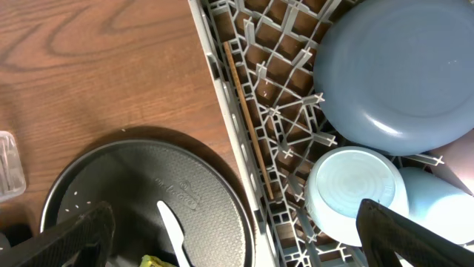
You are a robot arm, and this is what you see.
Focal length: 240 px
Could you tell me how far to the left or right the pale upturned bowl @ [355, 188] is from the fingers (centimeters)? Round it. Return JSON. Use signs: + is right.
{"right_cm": 14}
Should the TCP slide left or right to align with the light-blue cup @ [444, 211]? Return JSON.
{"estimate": "right"}
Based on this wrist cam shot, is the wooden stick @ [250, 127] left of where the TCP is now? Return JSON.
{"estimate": false}
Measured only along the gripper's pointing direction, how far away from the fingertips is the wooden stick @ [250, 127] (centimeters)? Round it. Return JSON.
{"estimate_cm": 25}
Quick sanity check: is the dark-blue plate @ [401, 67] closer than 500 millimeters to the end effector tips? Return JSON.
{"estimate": true}
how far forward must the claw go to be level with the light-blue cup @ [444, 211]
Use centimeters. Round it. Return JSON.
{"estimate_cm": 13}
